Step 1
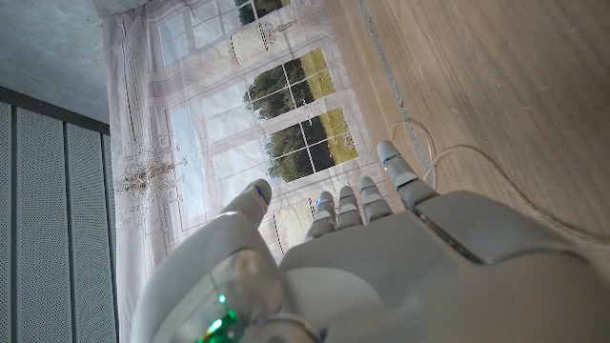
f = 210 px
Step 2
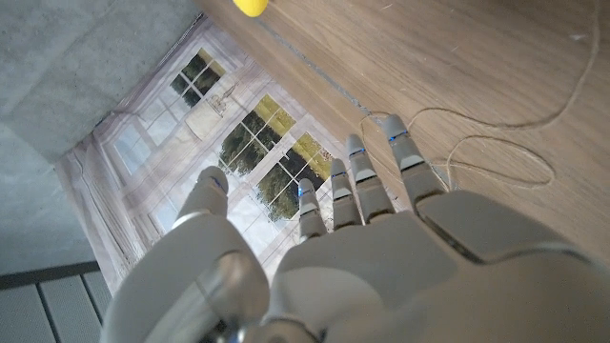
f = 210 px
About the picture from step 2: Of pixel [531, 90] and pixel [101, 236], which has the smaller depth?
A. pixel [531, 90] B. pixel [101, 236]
A. pixel [531, 90]
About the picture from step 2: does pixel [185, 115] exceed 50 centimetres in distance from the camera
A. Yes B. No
A. Yes
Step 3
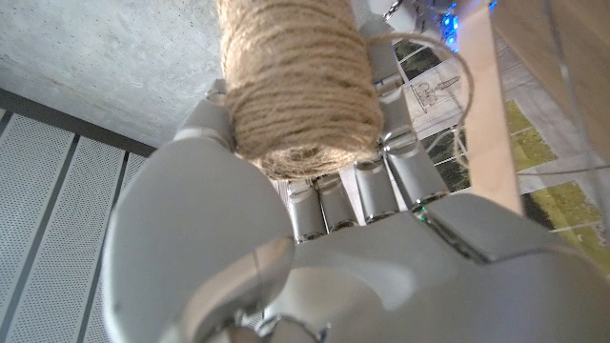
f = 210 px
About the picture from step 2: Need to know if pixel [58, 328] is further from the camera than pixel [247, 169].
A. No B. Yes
B. Yes
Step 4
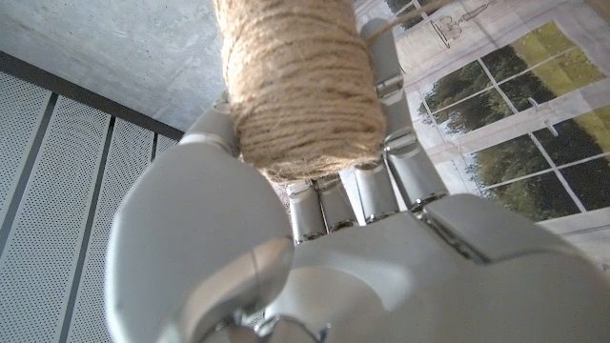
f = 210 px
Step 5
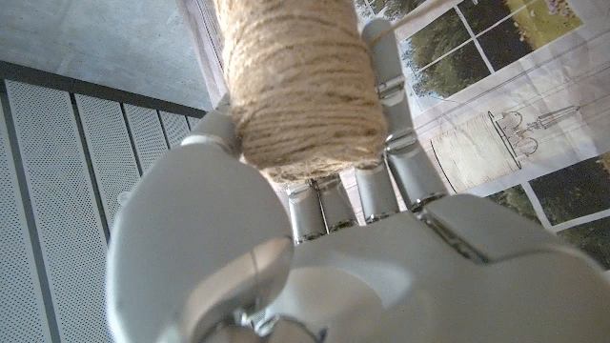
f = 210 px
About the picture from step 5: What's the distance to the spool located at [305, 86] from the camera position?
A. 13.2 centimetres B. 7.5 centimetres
B. 7.5 centimetres
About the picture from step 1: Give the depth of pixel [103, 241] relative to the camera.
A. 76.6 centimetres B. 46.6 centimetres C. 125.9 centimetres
C. 125.9 centimetres
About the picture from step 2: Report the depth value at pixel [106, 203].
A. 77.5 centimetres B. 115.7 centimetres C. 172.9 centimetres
A. 77.5 centimetres
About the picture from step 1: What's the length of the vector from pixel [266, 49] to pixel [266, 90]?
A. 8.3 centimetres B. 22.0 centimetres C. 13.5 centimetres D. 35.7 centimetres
C. 13.5 centimetres
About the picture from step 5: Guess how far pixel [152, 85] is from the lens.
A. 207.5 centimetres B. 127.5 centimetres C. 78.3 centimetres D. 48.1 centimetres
B. 127.5 centimetres
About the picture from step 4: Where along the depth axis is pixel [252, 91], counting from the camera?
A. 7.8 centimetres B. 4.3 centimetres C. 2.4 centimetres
A. 7.8 centimetres
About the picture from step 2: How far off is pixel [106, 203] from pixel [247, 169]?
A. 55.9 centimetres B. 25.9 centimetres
A. 55.9 centimetres
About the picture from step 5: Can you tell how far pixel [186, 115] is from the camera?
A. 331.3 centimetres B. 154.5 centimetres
B. 154.5 centimetres
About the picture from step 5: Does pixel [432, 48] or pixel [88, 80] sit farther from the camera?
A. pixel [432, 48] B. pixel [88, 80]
B. pixel [88, 80]
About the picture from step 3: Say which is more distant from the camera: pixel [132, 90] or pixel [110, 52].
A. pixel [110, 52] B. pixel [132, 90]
B. pixel [132, 90]
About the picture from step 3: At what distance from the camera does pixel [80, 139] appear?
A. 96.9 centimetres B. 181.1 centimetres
A. 96.9 centimetres
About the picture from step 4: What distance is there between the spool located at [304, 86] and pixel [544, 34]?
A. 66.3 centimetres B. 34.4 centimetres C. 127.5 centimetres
A. 66.3 centimetres
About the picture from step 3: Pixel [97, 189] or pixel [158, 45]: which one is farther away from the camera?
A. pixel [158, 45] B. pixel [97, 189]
B. pixel [97, 189]
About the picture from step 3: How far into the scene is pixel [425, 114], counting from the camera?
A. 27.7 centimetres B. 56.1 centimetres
B. 56.1 centimetres
